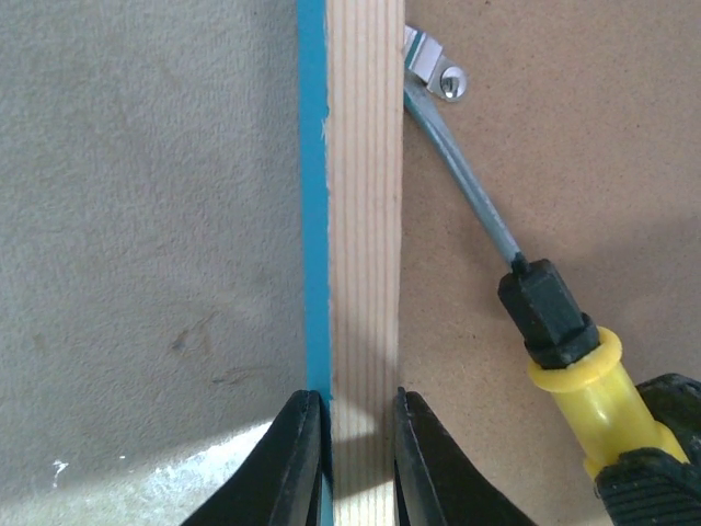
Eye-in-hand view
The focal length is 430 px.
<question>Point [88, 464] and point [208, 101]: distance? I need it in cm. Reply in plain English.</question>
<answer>distance from point [88, 464] to point [208, 101] is roughly 7.9 cm</answer>
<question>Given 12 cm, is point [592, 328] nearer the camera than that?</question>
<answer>yes</answer>
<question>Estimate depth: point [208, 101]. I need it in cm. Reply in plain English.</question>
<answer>From the viewpoint of this photo, point [208, 101] is 8.3 cm away.</answer>
